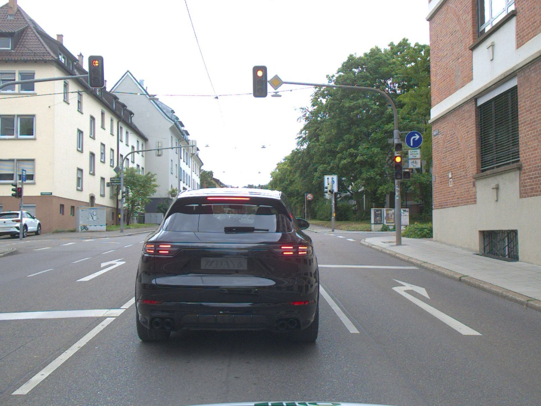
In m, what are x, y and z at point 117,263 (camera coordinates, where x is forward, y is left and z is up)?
(14.42, 4.04, -1.52)

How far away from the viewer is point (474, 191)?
54.0ft

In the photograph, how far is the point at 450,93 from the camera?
1838cm

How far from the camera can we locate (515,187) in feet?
45.3

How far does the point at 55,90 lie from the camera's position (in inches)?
1466

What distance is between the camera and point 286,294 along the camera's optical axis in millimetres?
5319

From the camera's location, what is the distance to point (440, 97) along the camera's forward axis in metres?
19.2

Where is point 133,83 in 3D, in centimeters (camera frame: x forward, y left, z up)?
(6851, 1719, 1432)

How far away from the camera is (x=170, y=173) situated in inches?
2711

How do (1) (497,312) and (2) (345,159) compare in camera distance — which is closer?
(1) (497,312)

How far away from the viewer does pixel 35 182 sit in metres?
36.8

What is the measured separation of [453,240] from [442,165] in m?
2.68

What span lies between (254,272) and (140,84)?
238ft

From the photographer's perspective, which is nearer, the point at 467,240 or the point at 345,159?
the point at 467,240

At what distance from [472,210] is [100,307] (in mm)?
12155

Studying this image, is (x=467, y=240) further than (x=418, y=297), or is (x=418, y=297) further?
(x=467, y=240)

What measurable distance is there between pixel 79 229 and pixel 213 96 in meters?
15.8

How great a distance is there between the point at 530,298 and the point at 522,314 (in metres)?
0.82

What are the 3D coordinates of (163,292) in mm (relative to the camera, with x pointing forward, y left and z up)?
(5322, 1039, -826)

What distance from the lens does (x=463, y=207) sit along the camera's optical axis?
17.2m

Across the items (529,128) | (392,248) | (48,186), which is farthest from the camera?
(48,186)

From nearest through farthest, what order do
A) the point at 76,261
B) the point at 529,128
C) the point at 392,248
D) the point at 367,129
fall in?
the point at 529,128 < the point at 76,261 < the point at 392,248 < the point at 367,129

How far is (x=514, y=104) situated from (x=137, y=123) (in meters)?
59.1
